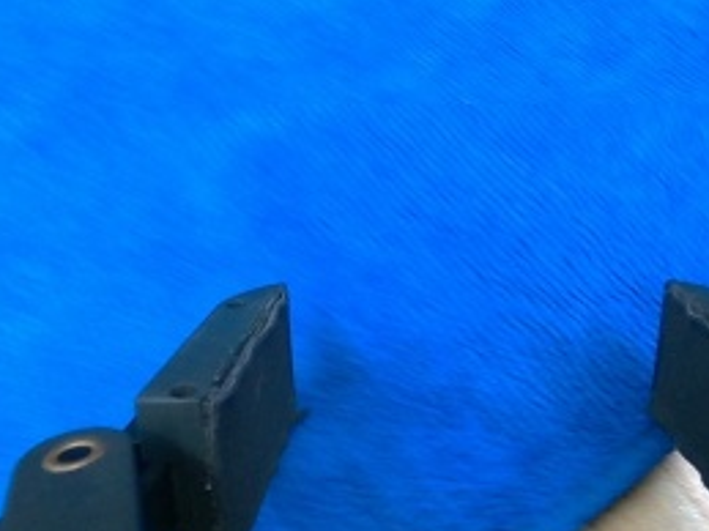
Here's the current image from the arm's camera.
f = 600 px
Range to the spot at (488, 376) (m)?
Somewhere near 0.116 m.
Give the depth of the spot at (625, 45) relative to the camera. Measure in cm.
The spot at (625, 45) sits about 15.6 cm away.
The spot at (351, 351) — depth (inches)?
Roughly 5.0 in from the viewpoint.
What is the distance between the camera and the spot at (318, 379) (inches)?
It's roughly 4.9 in from the lens.
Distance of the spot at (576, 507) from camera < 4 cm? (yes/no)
no
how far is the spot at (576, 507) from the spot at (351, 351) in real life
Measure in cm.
They're about 5.3 cm apart.
